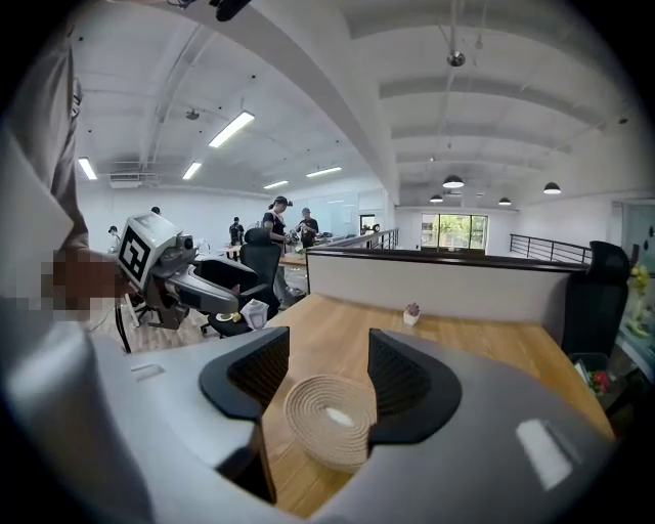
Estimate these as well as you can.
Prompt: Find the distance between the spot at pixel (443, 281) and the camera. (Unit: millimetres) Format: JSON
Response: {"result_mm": 559}

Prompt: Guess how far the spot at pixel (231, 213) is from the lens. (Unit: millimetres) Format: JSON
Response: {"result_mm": 5532}

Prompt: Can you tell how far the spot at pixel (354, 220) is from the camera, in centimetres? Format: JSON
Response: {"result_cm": 549.7}

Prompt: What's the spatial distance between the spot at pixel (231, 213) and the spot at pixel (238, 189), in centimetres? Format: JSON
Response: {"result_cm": 99.5}

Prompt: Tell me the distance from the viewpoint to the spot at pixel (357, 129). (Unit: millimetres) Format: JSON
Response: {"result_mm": 1323}

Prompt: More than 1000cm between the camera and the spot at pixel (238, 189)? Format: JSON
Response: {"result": false}

